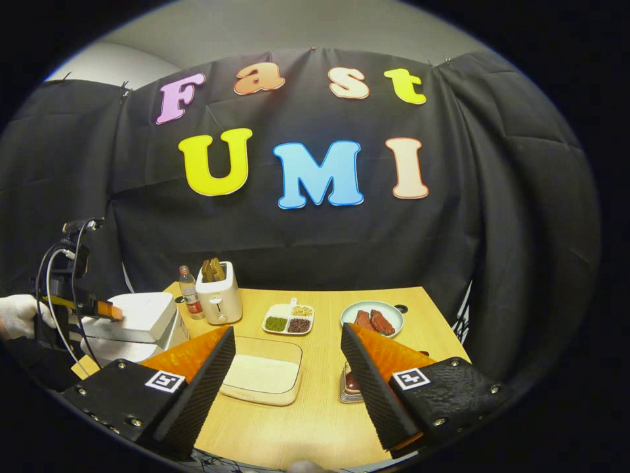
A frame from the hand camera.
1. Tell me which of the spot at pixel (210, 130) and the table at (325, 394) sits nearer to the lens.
The table at (325, 394).
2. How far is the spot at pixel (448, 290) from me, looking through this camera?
81.5 centimeters.
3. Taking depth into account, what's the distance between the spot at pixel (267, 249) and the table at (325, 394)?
66.3 centimeters.
